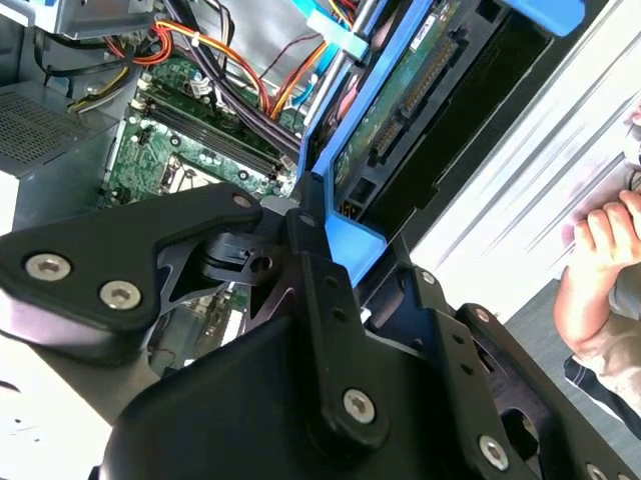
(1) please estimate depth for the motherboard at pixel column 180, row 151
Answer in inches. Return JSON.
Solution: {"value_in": 15.9}
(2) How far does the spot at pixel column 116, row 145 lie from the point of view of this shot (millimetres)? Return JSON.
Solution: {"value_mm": 409}
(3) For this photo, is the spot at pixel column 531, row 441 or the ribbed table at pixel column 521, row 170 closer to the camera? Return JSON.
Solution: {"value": "spot at pixel column 531, row 441"}
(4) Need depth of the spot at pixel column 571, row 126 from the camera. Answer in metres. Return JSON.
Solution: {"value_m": 0.397}
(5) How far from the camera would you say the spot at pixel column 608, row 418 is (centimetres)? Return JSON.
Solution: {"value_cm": 198.0}
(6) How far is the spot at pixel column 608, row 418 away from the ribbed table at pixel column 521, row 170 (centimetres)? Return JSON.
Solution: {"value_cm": 222.2}
